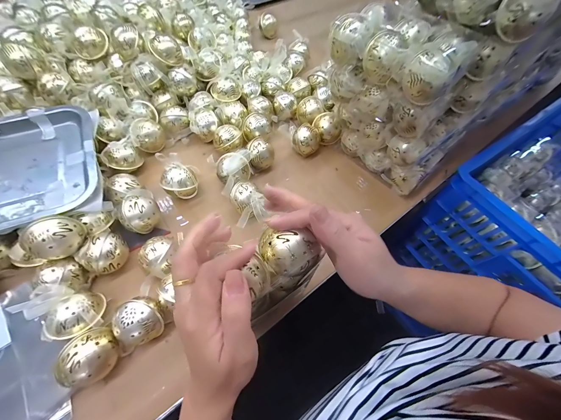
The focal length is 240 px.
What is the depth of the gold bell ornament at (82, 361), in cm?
27.5
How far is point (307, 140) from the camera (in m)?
0.44
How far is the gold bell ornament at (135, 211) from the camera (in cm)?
36.5
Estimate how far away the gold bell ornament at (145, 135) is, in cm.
44.5
